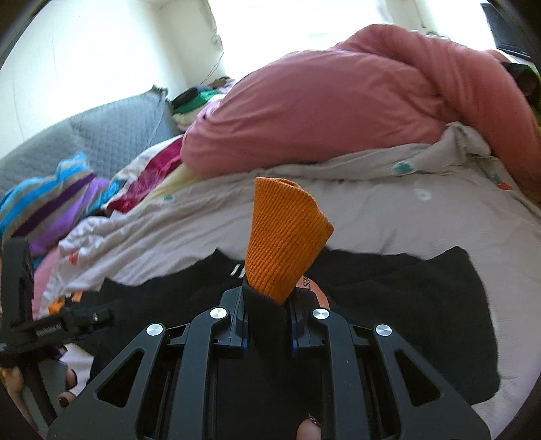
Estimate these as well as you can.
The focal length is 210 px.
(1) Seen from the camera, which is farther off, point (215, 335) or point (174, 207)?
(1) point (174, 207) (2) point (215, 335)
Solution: 1
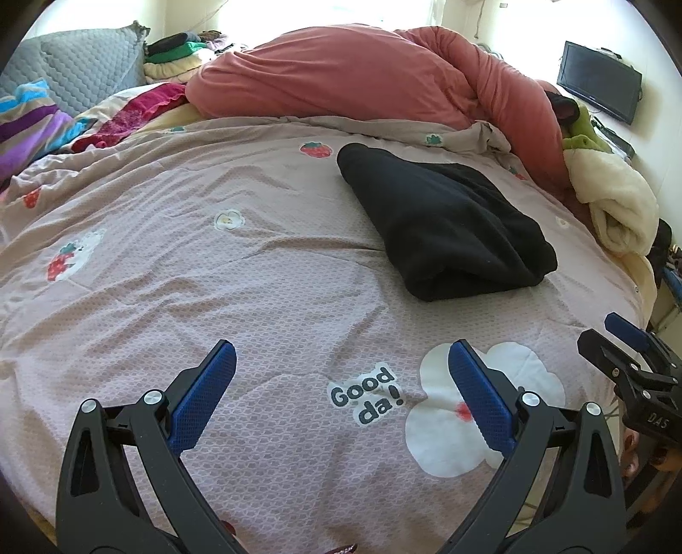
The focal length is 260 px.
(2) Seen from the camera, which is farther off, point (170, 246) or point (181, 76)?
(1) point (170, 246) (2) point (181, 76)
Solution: 2
